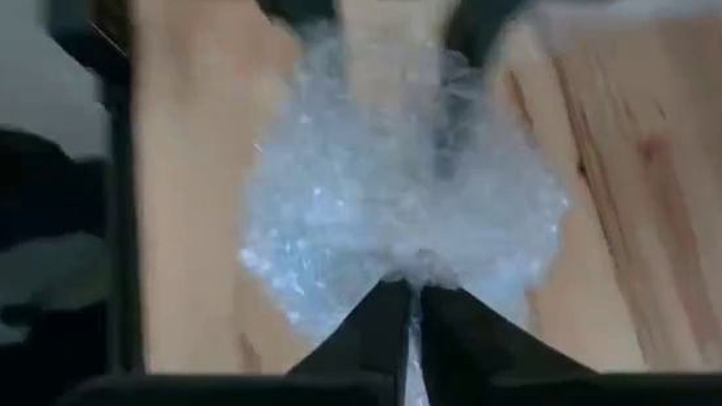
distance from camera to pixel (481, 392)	6 cm
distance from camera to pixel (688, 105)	28 cm
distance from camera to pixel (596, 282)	24 cm
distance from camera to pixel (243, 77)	29 cm
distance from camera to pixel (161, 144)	28 cm
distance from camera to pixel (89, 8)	26 cm
